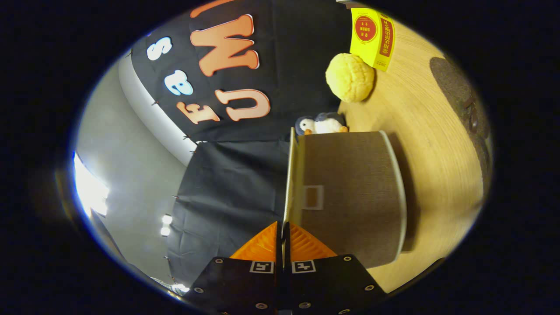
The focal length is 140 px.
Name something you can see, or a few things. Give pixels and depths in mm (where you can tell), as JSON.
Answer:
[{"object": "yellow carton", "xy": [372, 37]}, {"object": "small penguin plush", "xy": [321, 124], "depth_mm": 540}, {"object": "round yellow bun-like ball", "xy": [350, 77], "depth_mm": 262}, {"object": "wooden table", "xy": [428, 144]}, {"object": "brown fabric storage box", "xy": [350, 197], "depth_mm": 151}]

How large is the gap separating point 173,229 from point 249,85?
1418 mm

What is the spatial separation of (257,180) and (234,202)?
25.3 centimetres

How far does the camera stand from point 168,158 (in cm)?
168.6

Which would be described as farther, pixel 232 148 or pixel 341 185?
pixel 232 148

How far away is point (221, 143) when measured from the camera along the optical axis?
1.245 metres

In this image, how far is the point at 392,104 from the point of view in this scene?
8.90 inches

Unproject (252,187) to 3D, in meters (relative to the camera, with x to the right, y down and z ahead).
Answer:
(-0.230, 0.199, 1.011)

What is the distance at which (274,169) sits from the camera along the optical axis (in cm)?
105.7

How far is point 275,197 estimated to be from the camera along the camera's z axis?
954 millimetres

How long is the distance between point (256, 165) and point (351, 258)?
1.067m

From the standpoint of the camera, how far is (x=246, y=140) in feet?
4.031

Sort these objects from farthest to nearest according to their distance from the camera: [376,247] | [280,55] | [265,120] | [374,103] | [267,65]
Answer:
[265,120] > [267,65] > [280,55] > [374,103] > [376,247]

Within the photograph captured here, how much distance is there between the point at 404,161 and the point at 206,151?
142.5 centimetres

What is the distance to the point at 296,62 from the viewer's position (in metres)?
0.466

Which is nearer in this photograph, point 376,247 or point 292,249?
point 292,249

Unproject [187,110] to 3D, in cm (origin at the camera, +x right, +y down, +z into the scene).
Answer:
(-73.0, -44.9, 82.9)

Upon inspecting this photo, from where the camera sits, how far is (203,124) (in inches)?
39.75
